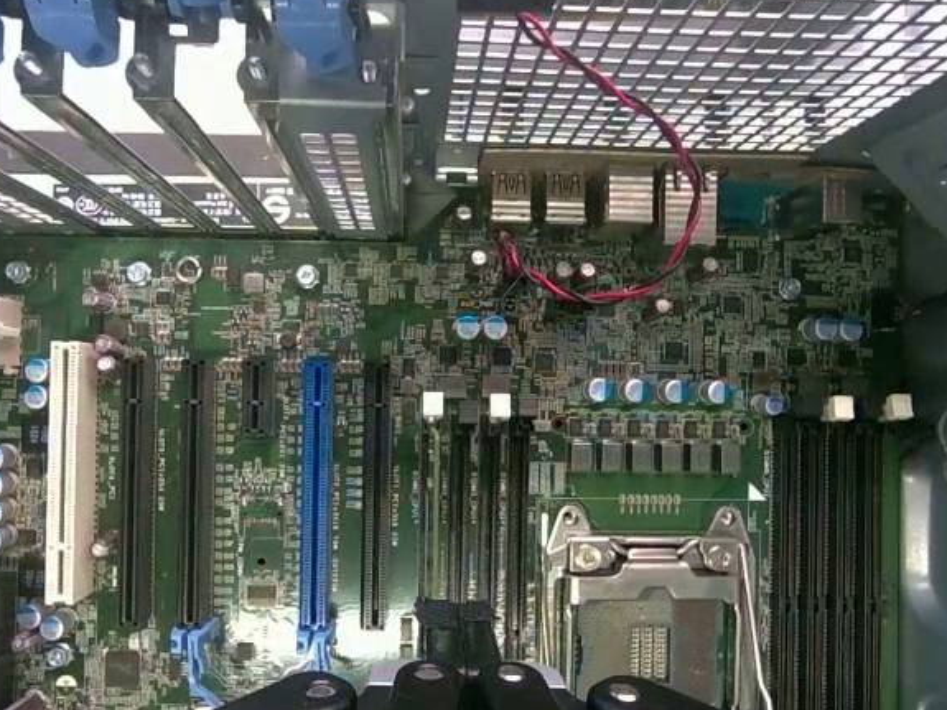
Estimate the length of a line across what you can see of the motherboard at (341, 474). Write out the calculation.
Physical span ≈ 31.5 cm
Edge pixels: (12, 476), (894, 473)
Apparent span = sqrt((894 - 12)^2 + (476 - 473)^2) = 882 px
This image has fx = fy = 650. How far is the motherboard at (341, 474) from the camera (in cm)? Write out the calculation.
Depth = focal length * physical span / apparent span = 650 * 31.5 / 882 = 23.2 cm
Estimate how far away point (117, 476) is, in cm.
22.6
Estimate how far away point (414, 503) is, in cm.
22.8
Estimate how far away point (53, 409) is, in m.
0.212
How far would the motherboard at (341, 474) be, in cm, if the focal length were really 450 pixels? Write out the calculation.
Depth = focal length * physical span / apparent span = 450 * 31.5 / 882 = 16.1 cm
